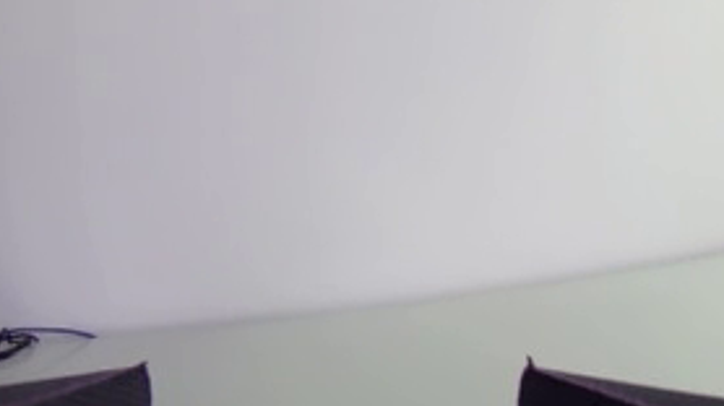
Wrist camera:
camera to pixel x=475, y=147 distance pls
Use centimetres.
The depth is 78.8cm.

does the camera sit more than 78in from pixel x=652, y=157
no

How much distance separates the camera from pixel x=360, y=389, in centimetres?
Approximately 54.9cm.

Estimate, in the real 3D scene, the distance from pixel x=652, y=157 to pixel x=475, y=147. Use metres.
Best guess: 0.289m.

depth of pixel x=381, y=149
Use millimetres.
The camera is 775mm from pixel x=381, y=149.

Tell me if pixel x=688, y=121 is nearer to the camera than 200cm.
yes

